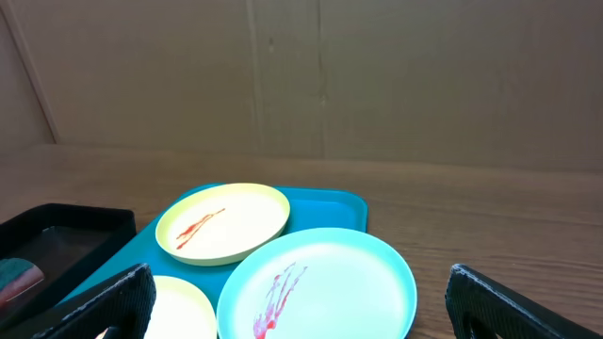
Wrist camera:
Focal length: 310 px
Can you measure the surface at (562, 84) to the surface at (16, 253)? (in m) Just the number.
0.856
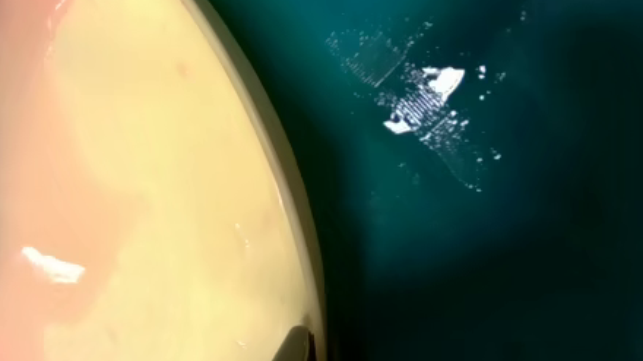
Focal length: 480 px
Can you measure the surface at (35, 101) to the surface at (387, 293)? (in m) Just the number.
0.088
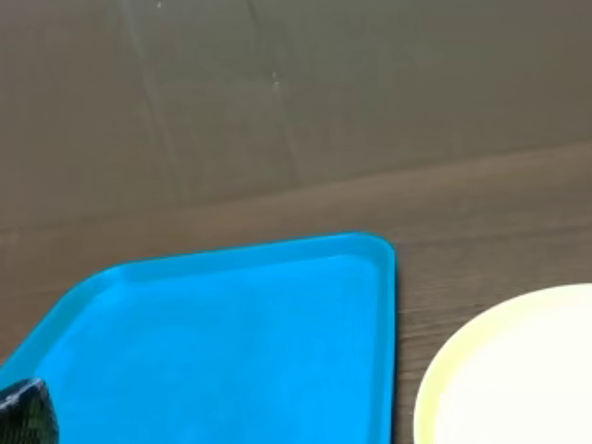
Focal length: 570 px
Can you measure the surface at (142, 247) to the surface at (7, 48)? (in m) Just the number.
0.279
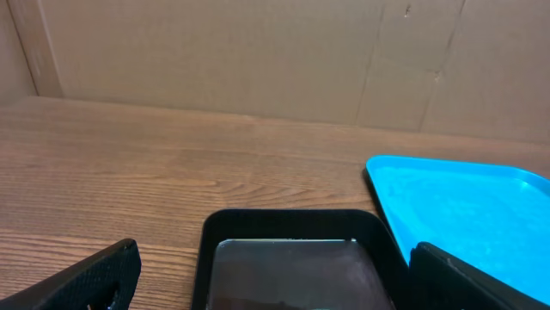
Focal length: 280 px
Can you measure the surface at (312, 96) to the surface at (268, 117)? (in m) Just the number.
0.106
